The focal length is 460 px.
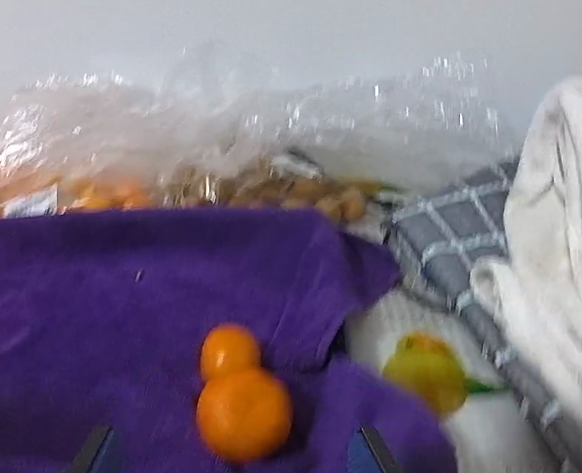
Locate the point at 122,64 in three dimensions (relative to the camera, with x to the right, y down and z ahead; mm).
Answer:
(-151, -168, 387)

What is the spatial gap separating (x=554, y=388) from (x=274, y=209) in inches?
8.27

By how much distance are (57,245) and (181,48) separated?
20.9 centimetres

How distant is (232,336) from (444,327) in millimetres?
141

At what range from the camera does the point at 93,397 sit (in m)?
0.213

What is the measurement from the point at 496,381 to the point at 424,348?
0.050m

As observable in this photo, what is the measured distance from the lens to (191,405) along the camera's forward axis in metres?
0.212

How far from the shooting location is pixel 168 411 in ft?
0.684

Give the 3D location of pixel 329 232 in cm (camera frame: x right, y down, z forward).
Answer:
(2.5, -0.3, 29.4)

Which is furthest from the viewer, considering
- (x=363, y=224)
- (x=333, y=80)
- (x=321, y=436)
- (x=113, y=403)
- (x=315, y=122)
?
(x=333, y=80)

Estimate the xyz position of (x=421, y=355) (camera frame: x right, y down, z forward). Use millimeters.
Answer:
(79, 68, 257)

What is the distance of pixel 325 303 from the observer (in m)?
0.241

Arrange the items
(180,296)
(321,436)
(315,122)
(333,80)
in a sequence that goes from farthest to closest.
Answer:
(333,80)
(315,122)
(180,296)
(321,436)

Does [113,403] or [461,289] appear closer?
[113,403]

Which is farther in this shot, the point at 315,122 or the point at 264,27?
the point at 264,27

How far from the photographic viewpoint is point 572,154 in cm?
24.1

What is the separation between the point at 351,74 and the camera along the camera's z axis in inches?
15.99

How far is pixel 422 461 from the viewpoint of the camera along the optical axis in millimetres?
159

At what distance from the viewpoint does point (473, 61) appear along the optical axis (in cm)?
32.5

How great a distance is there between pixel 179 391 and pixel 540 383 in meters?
0.191

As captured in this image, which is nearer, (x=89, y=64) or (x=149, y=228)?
(x=149, y=228)

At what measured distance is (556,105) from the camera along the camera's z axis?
27.7cm

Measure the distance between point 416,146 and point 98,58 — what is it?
0.959 ft
